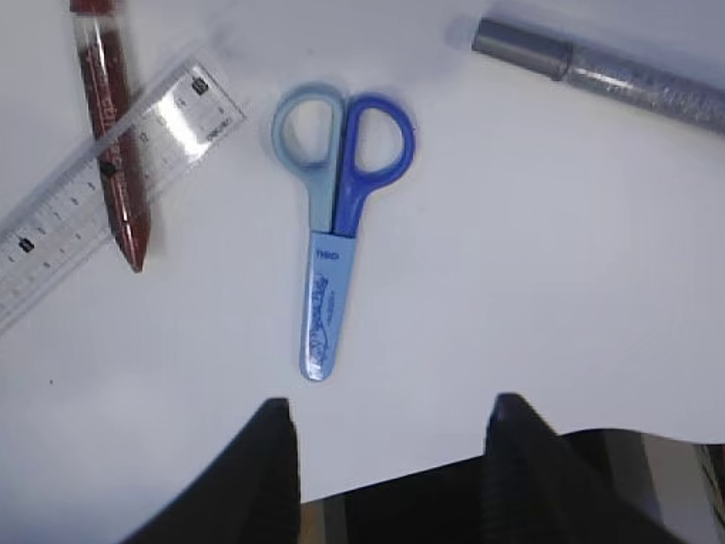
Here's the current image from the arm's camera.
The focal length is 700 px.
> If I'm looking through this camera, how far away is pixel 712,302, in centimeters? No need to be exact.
About 27 centimeters from the camera.
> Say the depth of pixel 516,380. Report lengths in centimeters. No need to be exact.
It's about 29 centimeters away.
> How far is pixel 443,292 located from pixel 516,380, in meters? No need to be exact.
Looks like 0.05 meters.
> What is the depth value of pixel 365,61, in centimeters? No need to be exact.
It's roughly 25 centimeters from the lens.
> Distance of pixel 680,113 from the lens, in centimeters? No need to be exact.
The depth is 23 centimeters.
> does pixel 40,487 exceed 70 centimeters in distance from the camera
No
